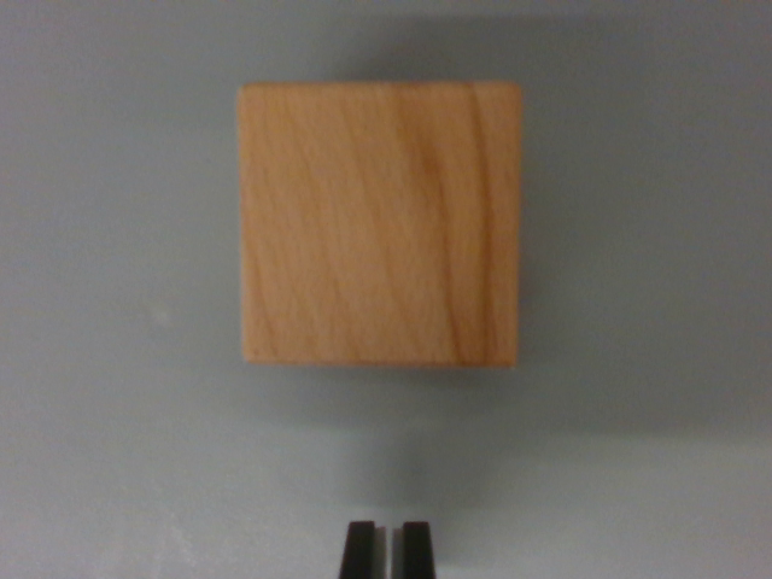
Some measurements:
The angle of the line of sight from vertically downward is 5°.
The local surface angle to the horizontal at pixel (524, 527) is 0°.
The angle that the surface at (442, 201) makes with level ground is 0°.
